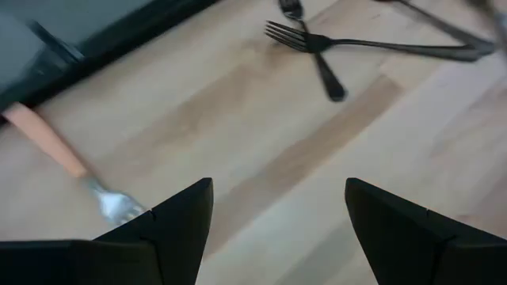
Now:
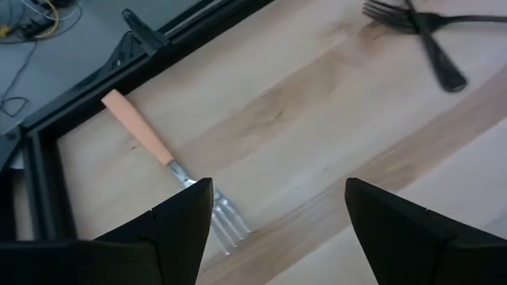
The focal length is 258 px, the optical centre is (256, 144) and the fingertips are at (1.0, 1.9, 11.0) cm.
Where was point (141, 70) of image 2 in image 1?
[52, 84]
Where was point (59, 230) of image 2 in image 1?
out of view
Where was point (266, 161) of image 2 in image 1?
[181, 167]
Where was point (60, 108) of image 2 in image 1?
out of view
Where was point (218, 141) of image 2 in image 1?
[134, 151]
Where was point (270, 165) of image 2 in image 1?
[184, 169]
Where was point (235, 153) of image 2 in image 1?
[151, 161]
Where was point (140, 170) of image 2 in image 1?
[51, 185]
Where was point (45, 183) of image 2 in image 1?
out of view
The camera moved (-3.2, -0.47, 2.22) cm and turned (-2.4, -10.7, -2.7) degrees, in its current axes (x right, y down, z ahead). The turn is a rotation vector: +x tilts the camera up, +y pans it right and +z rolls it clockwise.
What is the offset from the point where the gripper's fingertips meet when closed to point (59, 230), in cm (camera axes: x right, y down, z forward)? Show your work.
In image 1: out of view, so can't triangulate
Estimated depth ≈ 20.8 cm
Right of the camera ≈ -16.2 cm
Down from the camera ≈ 7.0 cm
Offset = (right, down, depth) - fingertips = (-16.2, 7.0, 20.8) - (1.0, 1.9, 11.0) = (-17.2, 5.1, 9.8) cm
Between the fingers? no
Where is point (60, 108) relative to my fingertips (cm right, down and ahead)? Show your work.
In image 1: out of view, so can't triangulate
Estimated depth ≈ 26.3 cm
Right of the camera ≈ -20.3 cm
Down from the camera ≈ -3.8 cm
Offset = (right, down, depth) - fingertips = (-20.3, -3.8, 26.3) - (1.0, 1.9, 11.0) = (-21.3, -5.7, 15.3) cm
Between the fingers? no
